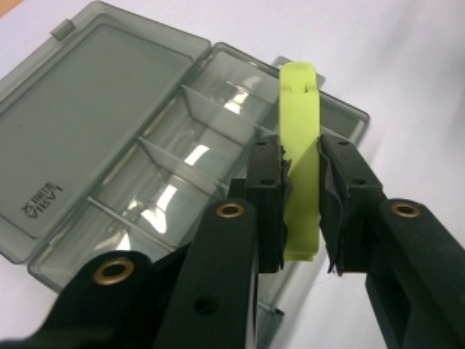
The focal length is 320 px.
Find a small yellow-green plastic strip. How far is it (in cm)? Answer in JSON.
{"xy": [300, 99], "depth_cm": 9.8}
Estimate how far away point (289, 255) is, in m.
0.098
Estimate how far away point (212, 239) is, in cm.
6.0
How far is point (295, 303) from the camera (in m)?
0.214
